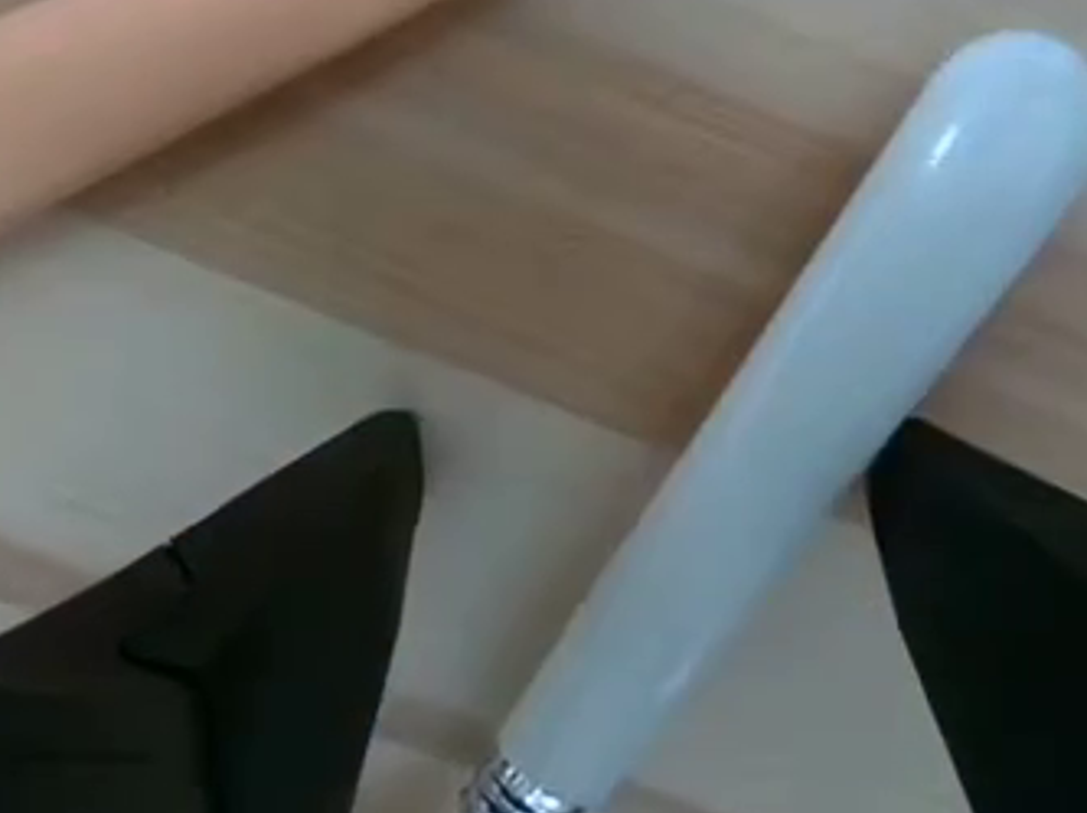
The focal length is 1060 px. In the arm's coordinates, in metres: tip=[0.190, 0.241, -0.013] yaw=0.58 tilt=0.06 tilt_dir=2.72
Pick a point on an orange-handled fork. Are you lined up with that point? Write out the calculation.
Orange-handled fork: pixel (145, 1)
Going straight down, the gripper lands at: (647, 464)
Error right in the image ≈ -0.042 m
Error up in the image ≈ 0.047 m
Image right, in the arm's axes = (cos(yaw), sin(yaw)) = (cos(0.58), sin(0.58)) = (0.836, 0.548)
Image up, in the arm's axes = (-sin(yaw), cos(yaw)) = (-0.548, 0.836)
Move = error right × image right + error up × image up = -0.042 × (0.836, 0.548) + 0.047 × (-0.548, 0.836) = (-0.061, 0.016) m
Goal = tip + move = (0.190, 0.241) + (-0.061, 0.016) = (0.129, 0.257) m
Distance to move = √((-0.061)² + 0.016²) = 0.063 m
Lined up (within 0.02 m)? 0.063 ≥ 0.02, so no
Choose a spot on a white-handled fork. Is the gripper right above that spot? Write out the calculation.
White-handled fork: pixel (794, 390)
Going straight down, the gripper lands at: (647, 464)
Error right in the image ≈ 0.012 m
Error up in the image ≈ 0.013 m
Image right, in the arm's axes = (cos(yaw), sin(yaw)) = (cos(0.58), sin(0.58)) = (0.836, 0.548)
Image up, in the arm's axes = (-sin(yaw), cos(yaw)) = (-0.548, 0.836)
Move = error right × image right + error up × image up = 0.012 × (0.836, 0.548) + 0.013 × (-0.548, 0.836) = (0.003, 0.017) m
Goal = tip + move = (0.190, 0.241) + (0.003, 0.017) = (0.193, 0.258) m
Distance to move = √(0.003² + 0.017²) = 0.017 m
Lined up (within 0.02 m)? 0.017 < 0.02, so yes
